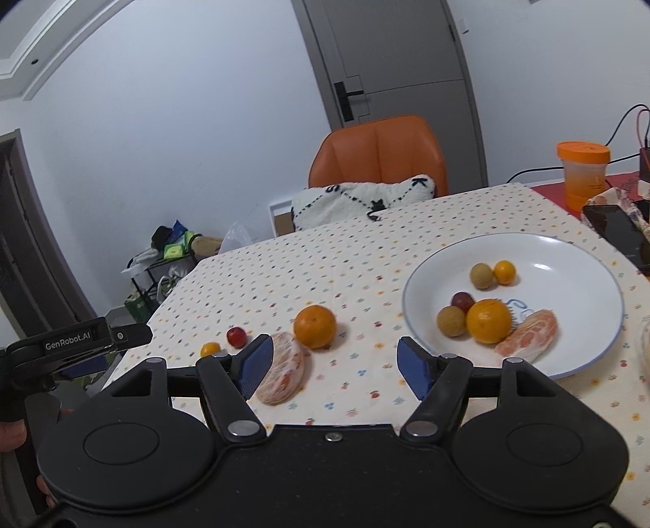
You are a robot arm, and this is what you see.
In pixel coordinates, is x of the orange-lidded cup minus x of the small orange fruit at column 315, row 325 positive or negative?
A: positive
B: negative
A
To bring the small orange fruit at column 315, row 325 into the middle of the view after focusing on the orange-lidded cup, should I tell the operator to pan right or left?
A: right
B: left
B
